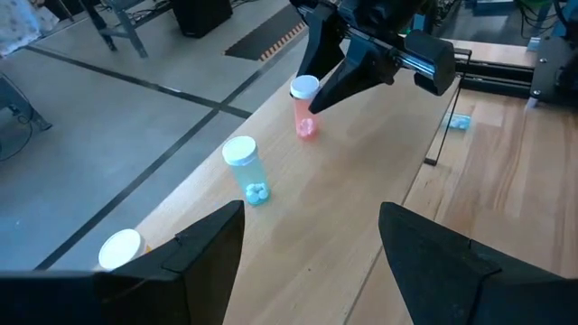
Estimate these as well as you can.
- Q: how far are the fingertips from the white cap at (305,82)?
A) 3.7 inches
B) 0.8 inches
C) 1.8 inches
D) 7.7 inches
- D) 7.7 inches
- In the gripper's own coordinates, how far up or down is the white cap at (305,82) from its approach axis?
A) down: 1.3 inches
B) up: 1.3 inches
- B) up: 1.3 inches
